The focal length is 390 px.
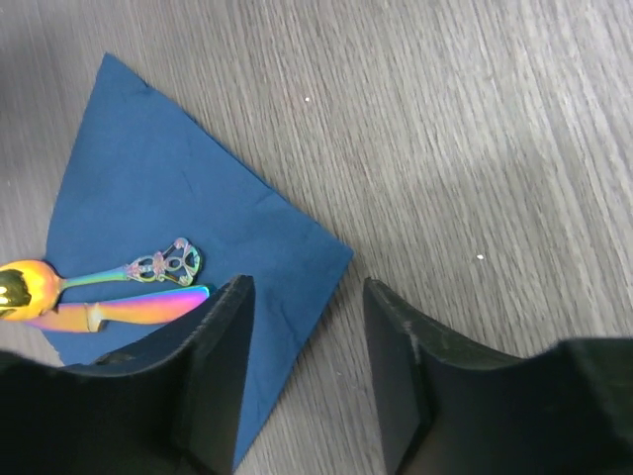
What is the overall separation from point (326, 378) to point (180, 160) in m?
0.128

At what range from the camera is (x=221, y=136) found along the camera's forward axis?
0.187 m

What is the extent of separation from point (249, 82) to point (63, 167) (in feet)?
0.526

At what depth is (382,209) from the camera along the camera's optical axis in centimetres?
15.0

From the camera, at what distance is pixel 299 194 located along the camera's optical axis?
0.168 metres

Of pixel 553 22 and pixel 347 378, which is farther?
pixel 347 378

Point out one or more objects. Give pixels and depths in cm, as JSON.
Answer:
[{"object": "utensils", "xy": [139, 308], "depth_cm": 21.6}]

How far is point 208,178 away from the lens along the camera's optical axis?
19.0 cm

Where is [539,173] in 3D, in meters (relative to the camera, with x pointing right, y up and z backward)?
(0.071, 0.021, -0.124)

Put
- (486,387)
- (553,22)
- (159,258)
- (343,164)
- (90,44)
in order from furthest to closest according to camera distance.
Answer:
(90,44)
(159,258)
(343,164)
(553,22)
(486,387)

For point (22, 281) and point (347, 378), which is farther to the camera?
point (22, 281)

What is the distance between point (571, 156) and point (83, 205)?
259 mm

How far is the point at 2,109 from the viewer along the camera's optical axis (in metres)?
0.292

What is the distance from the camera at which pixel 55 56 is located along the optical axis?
253 millimetres

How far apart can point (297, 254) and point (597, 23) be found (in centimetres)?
12.8

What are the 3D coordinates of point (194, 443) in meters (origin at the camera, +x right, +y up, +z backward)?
(-0.024, -0.039, -0.074)

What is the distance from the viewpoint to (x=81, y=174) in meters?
0.242

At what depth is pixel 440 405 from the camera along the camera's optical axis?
0.208ft
